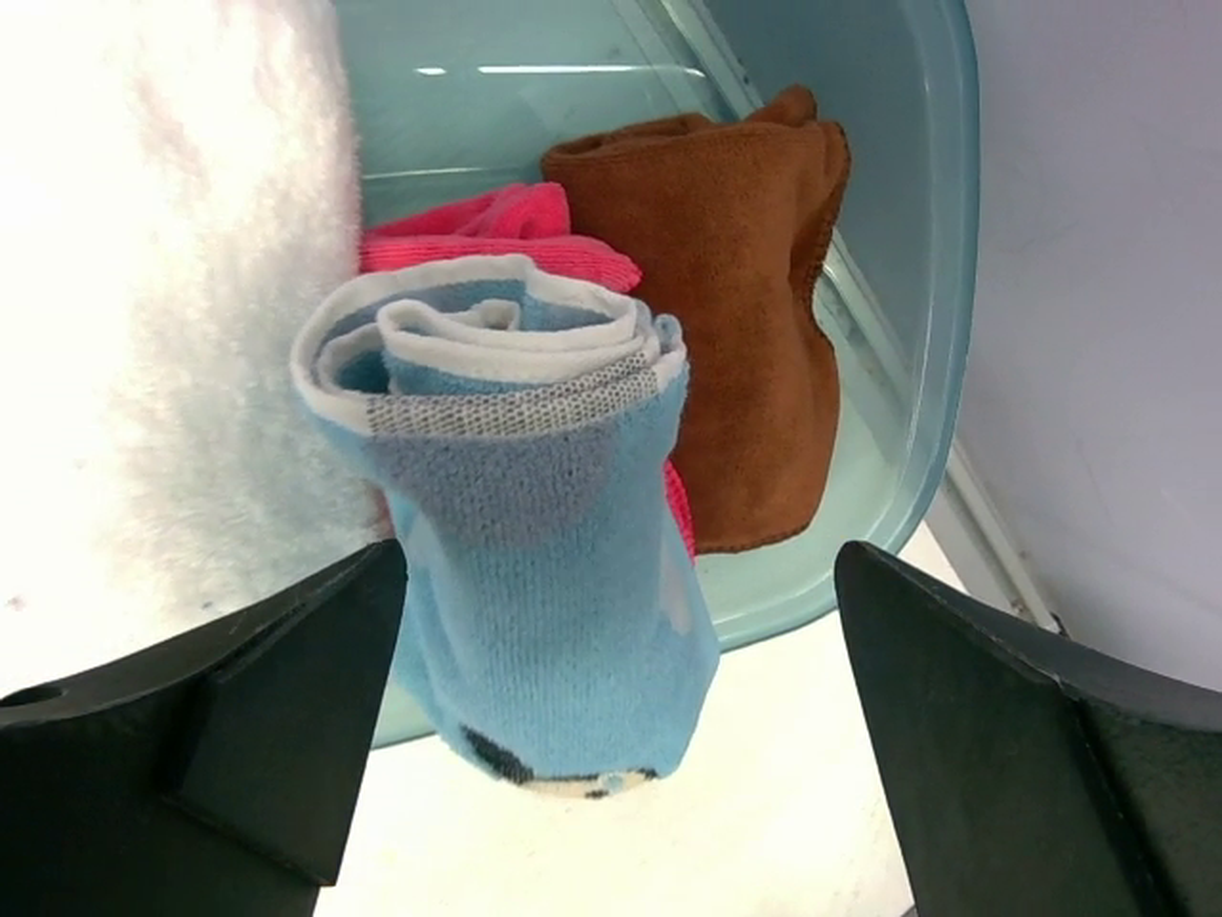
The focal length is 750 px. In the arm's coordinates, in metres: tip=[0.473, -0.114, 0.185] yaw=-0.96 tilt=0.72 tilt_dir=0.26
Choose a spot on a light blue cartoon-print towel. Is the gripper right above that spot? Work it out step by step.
Light blue cartoon-print towel: at (518, 537)
Where the gripper would land: (605, 545)
Gap right in the image ≈ -0.019 m
Gap up in the image ≈ 0.003 m
Image right, in the arm's axes = (cos(yaw), sin(yaw)) = (cos(-0.96), sin(-0.96)) = (0.574, -0.819)
Image up, in the arm's axes = (-sin(yaw), cos(yaw)) = (0.819, 0.574)
Move = gap right × image right + gap up × image up = -0.019 × (0.574, -0.819) + 0.003 × (0.819, 0.574) = (-0.008, 0.017) m
Target = tip + move = (0.473, -0.114) + (-0.008, 0.017) = (0.465, -0.097) m
Distance to move = √((-0.008)² + 0.017²) = 0.019 m
Lined up (within 0.02 m)? 0.019 < 0.02, so yes
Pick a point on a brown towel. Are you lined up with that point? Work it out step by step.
Brown towel: at (736, 287)
Where the gripper would land: (605, 545)
Gap right in the image ≈ 0.064 m
Gap up in the image ≈ 0.055 m
Image right, in the arm's axes = (cos(yaw), sin(yaw)) = (cos(-0.96), sin(-0.96)) = (0.574, -0.819)
Image up, in the arm's axes = (-sin(yaw), cos(yaw)) = (0.819, 0.574)
Move = gap right × image right + gap up × image up = 0.064 × (0.574, -0.819) + 0.055 × (0.819, 0.574) = (0.082, -0.021) m
Target = tip + move = (0.473, -0.114) + (0.082, -0.021) = (0.555, -0.135) m
Distance to move = √(0.082² + (-0.021)²) = 0.085 m
Lined up (within 0.02 m)? 0.085 ≥ 0.02, so no
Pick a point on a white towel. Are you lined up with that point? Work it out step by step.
White towel: at (155, 287)
Where the gripper would land: (605, 545)
Gap right in the image ≈ -0.092 m
Gap up in the image ≈ 0.053 m
Image right, in the arm's axes = (cos(yaw), sin(yaw)) = (cos(-0.96), sin(-0.96)) = (0.574, -0.819)
Image up, in the arm's axes = (-sin(yaw), cos(yaw)) = (0.819, 0.574)
Move = gap right × image right + gap up × image up = -0.092 × (0.574, -0.819) + 0.053 × (0.819, 0.574) = (-0.009, 0.106) m
Target = tip + move = (0.473, -0.114) + (-0.009, 0.106) = (0.464, -0.008) m
Distance to move = √((-0.009)² + 0.106²) = 0.106 m
Lined up (within 0.02 m)? 0.106 ≥ 0.02, so no
